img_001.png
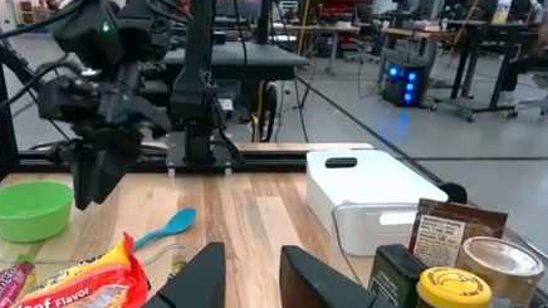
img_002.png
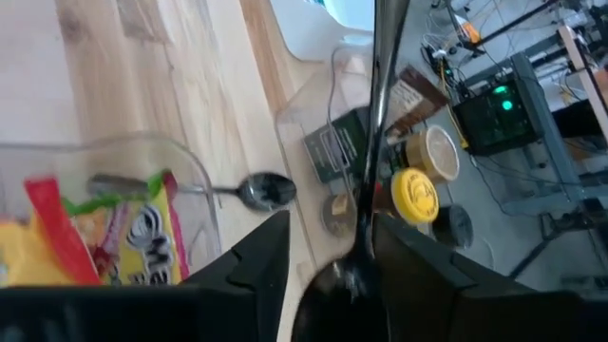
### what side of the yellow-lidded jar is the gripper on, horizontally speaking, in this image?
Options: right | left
left

